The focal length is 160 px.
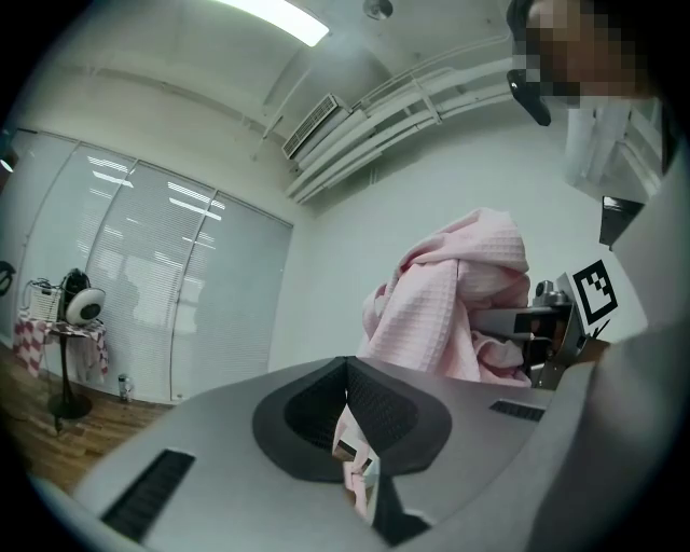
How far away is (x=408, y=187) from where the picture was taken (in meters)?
1.291

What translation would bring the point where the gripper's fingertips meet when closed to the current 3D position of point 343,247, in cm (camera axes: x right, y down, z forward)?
(-2.6, -37.5, 157.5)

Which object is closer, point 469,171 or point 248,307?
point 469,171

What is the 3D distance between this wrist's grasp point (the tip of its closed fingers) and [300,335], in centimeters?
187.4

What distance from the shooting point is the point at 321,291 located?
1736 mm

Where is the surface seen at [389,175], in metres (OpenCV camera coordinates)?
(0.463, -1.069, 1.490)

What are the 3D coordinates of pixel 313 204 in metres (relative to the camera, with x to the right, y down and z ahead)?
(-0.502, -1.161, 2.398)

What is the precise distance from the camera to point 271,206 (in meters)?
1.924

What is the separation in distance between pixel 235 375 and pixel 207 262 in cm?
125.1

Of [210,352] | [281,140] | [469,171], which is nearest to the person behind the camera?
[469,171]

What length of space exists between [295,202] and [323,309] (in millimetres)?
1626

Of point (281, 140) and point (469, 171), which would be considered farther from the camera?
point (281, 140)

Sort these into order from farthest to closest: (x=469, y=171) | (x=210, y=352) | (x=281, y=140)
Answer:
(x=281, y=140) → (x=210, y=352) → (x=469, y=171)

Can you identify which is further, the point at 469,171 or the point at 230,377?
the point at 230,377

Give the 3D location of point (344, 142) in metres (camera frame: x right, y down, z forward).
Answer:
(-0.006, -1.306, 1.300)

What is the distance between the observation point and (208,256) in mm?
1398

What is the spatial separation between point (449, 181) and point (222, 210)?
2.246 metres

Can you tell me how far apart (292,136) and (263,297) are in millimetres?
1861

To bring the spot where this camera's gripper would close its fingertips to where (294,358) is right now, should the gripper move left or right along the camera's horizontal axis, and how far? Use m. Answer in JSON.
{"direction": "left", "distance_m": 0.598}

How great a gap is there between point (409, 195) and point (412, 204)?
114mm

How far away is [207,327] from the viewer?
1.314 m

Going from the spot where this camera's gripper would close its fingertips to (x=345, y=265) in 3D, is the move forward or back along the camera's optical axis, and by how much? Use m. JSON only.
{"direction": "forward", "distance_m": 1.474}

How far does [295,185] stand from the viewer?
6.262ft

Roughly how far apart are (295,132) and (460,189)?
5.565 feet

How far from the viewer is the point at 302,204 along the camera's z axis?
89.21 inches

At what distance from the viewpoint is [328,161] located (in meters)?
1.552

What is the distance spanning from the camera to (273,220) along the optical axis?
76.72 inches
